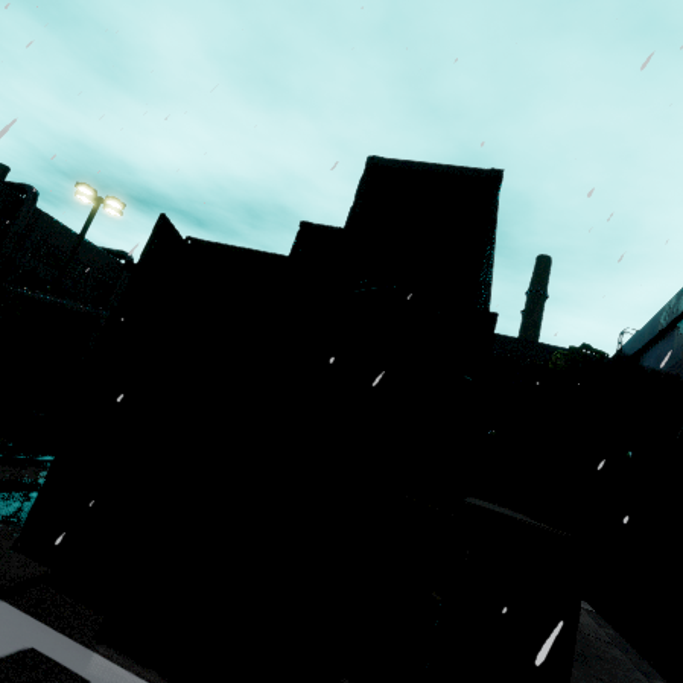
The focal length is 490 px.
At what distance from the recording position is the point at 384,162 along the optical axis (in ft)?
29.3

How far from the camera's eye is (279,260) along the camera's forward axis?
777 centimetres

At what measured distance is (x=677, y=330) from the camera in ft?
54.0

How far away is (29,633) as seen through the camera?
582cm

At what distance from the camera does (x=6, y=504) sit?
1002cm

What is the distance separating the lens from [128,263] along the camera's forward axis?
22.5 feet

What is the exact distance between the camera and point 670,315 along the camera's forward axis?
55.2 ft

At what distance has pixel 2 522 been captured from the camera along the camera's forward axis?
897 centimetres

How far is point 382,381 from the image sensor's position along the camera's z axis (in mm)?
12166
